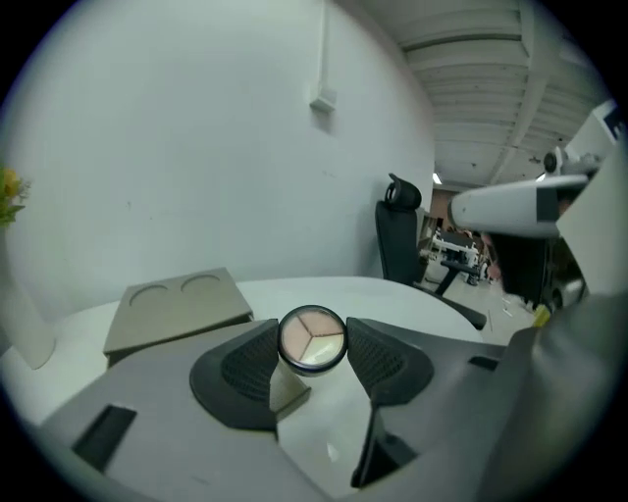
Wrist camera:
[request] For point x=439, y=204 and the compact, whose distance to the camera is larger?
[reply] Point x=439, y=204
[request] Need depth of point x=268, y=219 from the camera. (in centimeters)
[reply] ~42.2 cm
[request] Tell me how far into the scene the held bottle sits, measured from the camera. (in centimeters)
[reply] I can't answer that: there isn't a held bottle in the photo.
[request] distance from camera to point x=187, y=241 in centimeters?
[reply] ~30.5 cm
